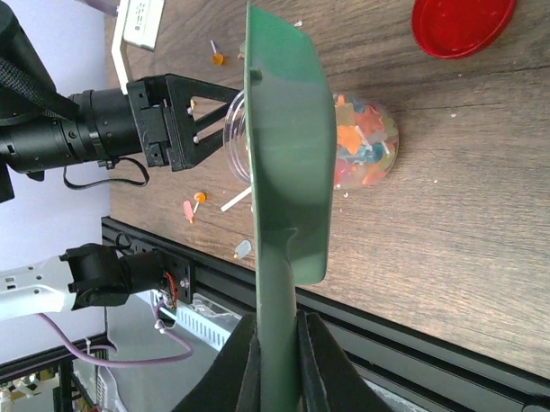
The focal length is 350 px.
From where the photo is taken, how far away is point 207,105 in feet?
1.559

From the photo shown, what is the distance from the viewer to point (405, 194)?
0.283 meters

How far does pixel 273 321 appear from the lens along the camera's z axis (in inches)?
3.10

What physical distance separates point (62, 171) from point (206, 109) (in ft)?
1.451

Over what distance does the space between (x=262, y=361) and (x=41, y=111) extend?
268 mm

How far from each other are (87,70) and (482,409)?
2.836 ft

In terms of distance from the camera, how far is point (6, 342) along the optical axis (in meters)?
0.715

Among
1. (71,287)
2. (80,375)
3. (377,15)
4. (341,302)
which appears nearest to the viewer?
(377,15)

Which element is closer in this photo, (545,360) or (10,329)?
(545,360)

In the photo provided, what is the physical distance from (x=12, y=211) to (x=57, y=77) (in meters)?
0.286

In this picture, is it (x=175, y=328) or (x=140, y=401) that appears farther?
(x=140, y=401)

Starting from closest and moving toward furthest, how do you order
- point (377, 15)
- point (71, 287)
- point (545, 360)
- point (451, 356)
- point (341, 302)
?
point (545, 360) < point (451, 356) < point (377, 15) < point (341, 302) < point (71, 287)

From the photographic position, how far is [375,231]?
1.002ft

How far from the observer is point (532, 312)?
22.7 cm

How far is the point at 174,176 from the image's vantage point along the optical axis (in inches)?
21.70

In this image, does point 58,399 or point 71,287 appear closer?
point 71,287

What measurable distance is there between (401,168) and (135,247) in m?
0.526

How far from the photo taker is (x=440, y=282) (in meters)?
0.268

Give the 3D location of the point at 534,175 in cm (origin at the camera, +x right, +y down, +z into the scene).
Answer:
(16.5, -1.9, 22.1)

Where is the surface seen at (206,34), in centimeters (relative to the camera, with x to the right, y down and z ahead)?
(-9.0, -22.6, 46.1)

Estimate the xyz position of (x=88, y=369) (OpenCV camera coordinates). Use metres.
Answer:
(-0.525, 0.460, 0.977)

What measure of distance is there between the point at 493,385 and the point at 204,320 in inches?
14.59

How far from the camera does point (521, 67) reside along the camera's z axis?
22.1 cm
